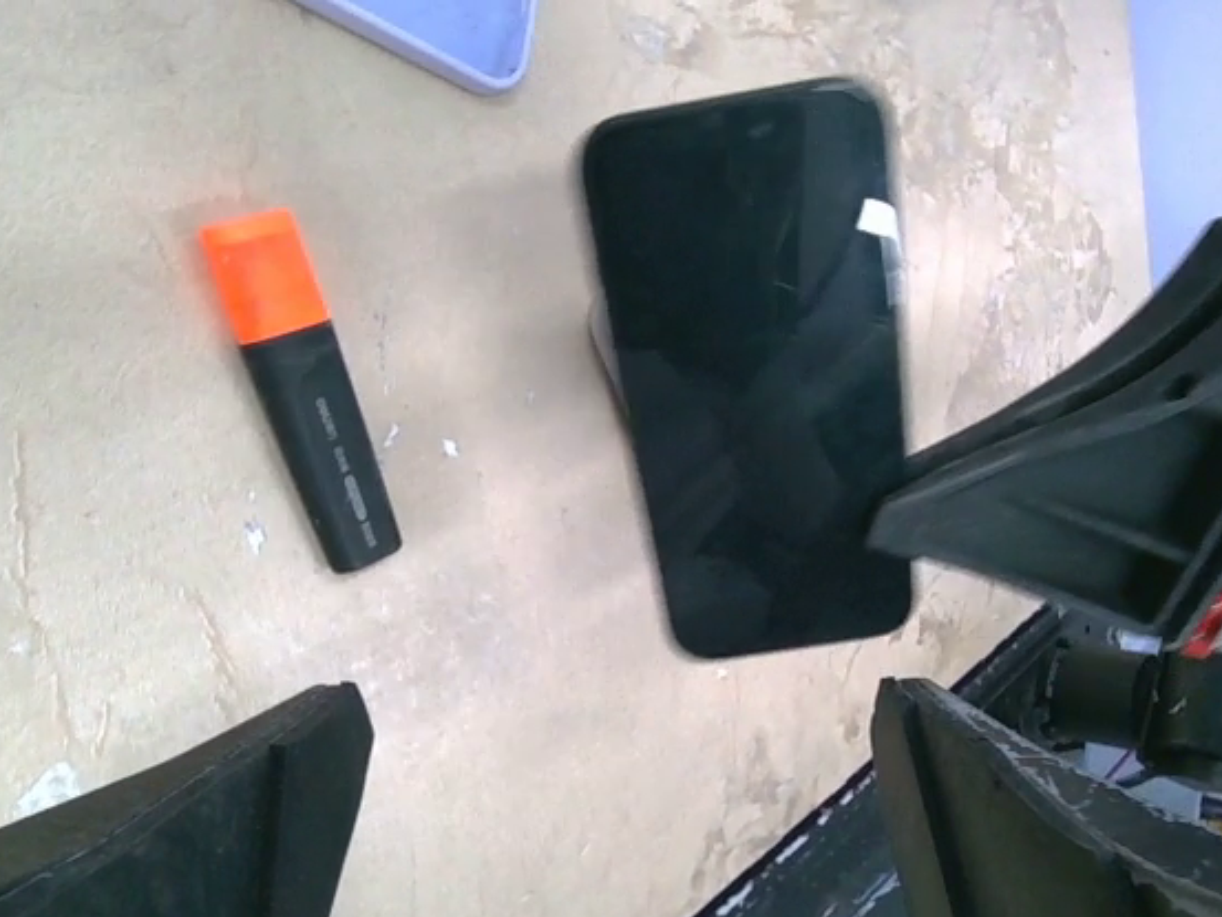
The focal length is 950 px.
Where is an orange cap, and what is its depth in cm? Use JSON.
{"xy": [250, 248], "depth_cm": 25.7}
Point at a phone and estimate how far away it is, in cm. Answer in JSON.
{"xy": [732, 182], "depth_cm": 20.6}
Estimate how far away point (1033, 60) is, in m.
0.58
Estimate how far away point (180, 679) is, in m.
0.27
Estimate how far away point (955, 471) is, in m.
0.24
